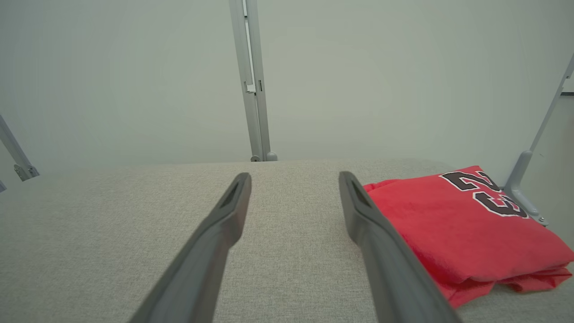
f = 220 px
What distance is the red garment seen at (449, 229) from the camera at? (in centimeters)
Roughly 23.2 cm
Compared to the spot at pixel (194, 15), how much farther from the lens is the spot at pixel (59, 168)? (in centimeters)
Roughly 27.3 cm
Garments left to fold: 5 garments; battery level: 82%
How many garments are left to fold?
There are 5 garments left to fold.
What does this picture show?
Two dark gripper fingers reach over a pale speckled surface, with a folded red garment bearing black and white numbers on the right and a pale wall with metal posts behind.
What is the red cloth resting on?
The red cloth is resting on a pale, speckled flat surface.
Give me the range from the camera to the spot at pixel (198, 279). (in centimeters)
Roughly 6.3 cm
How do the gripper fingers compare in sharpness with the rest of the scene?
The gripper fingers look blurry, while the rest of the scene is sharper.
